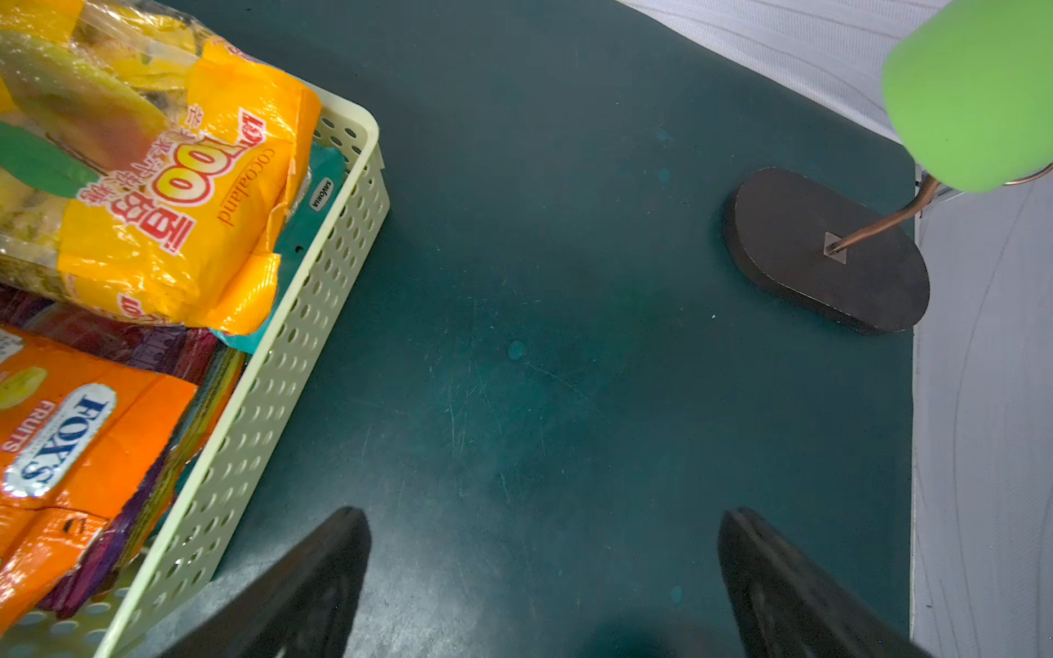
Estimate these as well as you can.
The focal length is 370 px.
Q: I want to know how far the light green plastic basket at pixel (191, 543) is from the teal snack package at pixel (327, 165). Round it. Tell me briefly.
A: Just about 22 centimeters.
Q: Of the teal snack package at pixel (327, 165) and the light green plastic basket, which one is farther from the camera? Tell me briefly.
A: My answer is the teal snack package.
